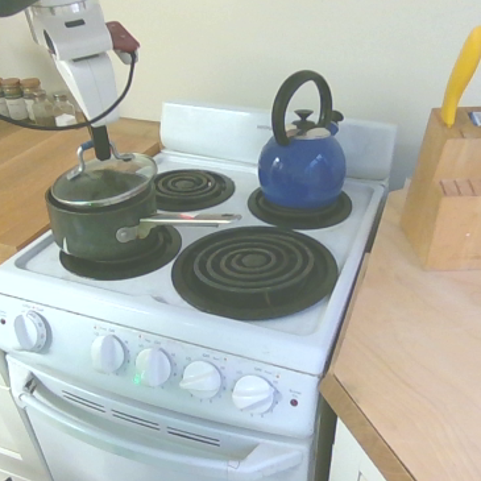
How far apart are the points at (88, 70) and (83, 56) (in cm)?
1.5
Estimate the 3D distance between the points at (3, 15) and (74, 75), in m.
0.09
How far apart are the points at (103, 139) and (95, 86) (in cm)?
13.8
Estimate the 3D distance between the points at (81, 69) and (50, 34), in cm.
4.5
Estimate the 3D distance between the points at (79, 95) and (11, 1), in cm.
11.1
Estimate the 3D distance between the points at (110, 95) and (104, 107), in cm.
1.5
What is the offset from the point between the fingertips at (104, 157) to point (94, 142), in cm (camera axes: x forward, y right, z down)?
-3.4, -0.5, -1.3
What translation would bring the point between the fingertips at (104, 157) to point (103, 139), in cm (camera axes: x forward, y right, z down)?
-3.2, 0.7, -1.9
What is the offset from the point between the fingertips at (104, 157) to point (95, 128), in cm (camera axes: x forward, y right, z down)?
-5.0, 0.2, -2.9
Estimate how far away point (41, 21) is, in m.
0.56
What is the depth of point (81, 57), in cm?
56.2
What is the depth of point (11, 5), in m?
0.50
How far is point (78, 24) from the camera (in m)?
0.56
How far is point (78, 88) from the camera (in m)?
0.57
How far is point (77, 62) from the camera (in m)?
0.57
